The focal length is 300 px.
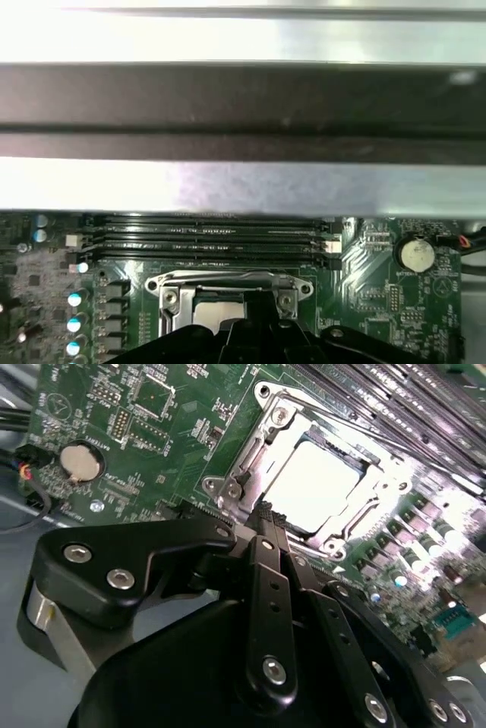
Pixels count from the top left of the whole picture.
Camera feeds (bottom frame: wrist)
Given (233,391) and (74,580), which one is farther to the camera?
(233,391)

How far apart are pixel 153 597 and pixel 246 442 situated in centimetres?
9.6

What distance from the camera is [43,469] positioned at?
167mm

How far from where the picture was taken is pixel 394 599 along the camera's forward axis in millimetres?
218

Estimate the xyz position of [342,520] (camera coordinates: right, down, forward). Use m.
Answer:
(0.059, -0.014, 0.176)

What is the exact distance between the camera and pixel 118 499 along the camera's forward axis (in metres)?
0.176

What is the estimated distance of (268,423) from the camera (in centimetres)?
14.8

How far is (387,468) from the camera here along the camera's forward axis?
6.42 inches

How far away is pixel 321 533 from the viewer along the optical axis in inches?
7.11

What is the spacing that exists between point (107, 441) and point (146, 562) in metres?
0.108

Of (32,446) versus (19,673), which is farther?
(19,673)

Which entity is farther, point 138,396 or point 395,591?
point 395,591

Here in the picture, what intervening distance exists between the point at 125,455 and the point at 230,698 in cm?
14.3

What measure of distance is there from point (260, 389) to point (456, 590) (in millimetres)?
190

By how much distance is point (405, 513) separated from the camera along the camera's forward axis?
18.0cm

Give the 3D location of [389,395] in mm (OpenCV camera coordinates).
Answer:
(70, -71, 142)

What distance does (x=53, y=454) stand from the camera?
161mm
